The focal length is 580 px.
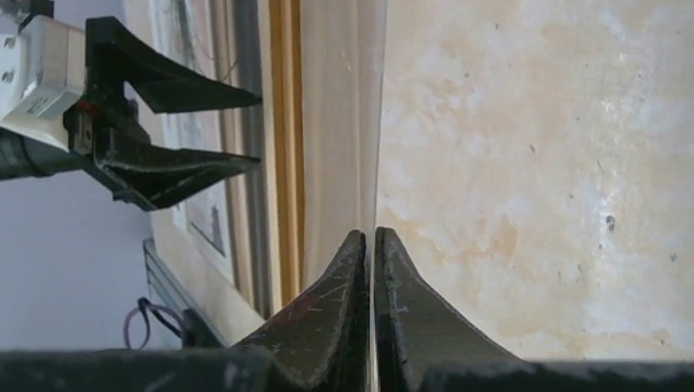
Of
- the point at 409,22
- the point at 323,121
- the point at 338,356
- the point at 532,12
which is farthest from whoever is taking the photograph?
the point at 323,121

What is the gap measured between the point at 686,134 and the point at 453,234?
13.2cm

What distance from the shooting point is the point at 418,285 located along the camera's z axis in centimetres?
10.5

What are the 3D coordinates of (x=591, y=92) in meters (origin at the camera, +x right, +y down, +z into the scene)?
(0.091, -0.038, 0.207)

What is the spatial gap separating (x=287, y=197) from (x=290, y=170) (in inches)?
0.93

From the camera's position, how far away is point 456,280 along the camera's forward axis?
299 mm

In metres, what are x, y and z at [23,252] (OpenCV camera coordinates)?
(-0.457, 0.078, 0.857)

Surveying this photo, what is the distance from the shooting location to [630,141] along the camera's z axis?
0.198 meters

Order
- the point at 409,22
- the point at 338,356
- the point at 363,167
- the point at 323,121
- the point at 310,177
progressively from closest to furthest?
the point at 338,356
the point at 409,22
the point at 363,167
the point at 323,121
the point at 310,177

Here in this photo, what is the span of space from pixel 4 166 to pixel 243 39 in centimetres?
18.6

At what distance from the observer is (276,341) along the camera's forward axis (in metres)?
0.081

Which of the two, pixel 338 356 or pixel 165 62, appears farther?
pixel 165 62

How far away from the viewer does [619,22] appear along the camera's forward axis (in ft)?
0.627

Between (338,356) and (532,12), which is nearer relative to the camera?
(338,356)

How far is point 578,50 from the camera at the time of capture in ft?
0.680

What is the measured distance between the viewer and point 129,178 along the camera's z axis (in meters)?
0.375

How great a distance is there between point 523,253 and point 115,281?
82.5 centimetres

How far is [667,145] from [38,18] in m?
0.301

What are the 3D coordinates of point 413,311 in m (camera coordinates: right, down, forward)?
(0.011, 0.018, 0.092)

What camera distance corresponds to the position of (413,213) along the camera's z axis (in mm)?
319

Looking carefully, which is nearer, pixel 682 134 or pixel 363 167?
pixel 682 134

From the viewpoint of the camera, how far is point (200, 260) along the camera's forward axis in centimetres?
69.0

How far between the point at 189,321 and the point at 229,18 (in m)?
0.417
